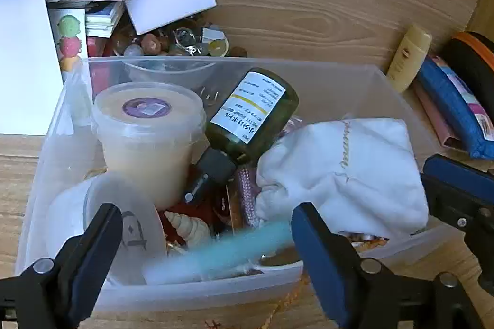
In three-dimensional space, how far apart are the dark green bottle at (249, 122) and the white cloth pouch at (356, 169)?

Around 6.6 cm

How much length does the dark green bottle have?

Around 9.3 cm

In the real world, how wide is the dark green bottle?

Around 3.5 cm

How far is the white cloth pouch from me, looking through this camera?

Around 13.5 cm

